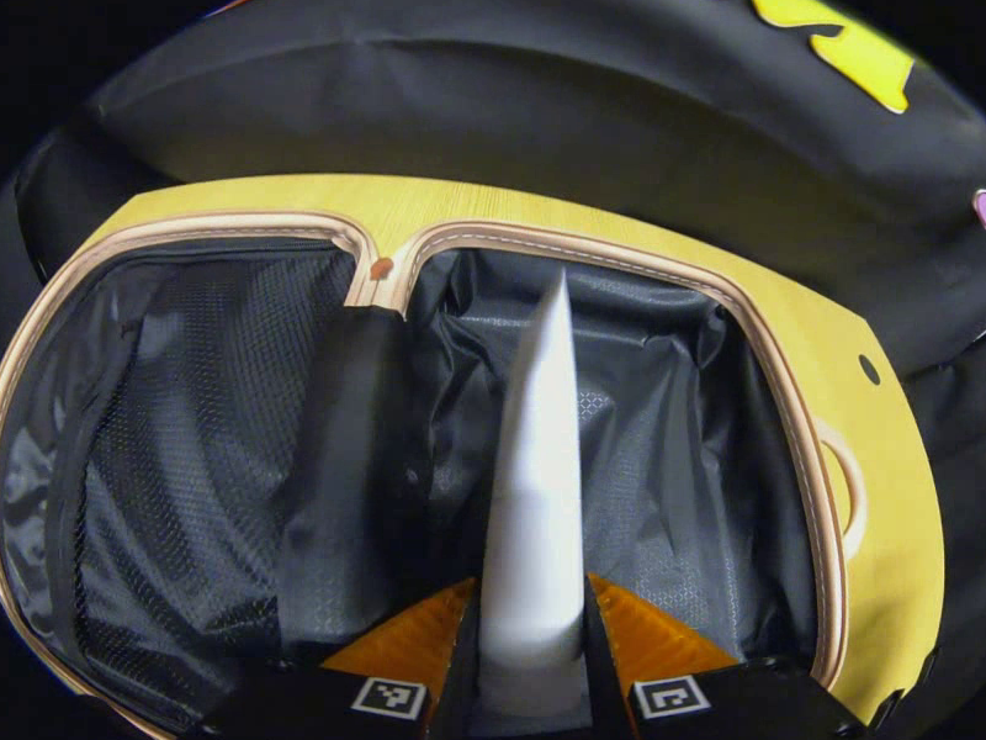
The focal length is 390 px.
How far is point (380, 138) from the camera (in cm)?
23.5
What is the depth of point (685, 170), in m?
0.280
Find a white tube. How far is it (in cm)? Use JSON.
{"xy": [533, 579], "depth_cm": 11.3}
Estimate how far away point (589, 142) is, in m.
0.258
